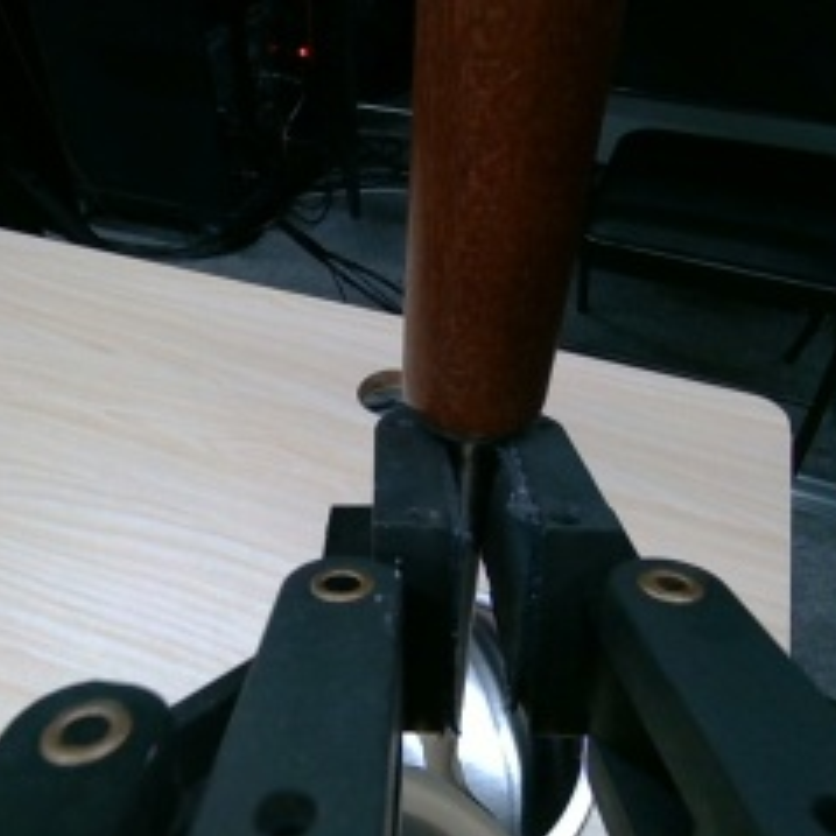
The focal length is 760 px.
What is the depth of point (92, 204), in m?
1.601
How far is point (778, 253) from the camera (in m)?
0.989
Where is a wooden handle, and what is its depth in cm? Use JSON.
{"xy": [515, 57], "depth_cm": 7.0}
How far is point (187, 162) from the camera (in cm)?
148.5
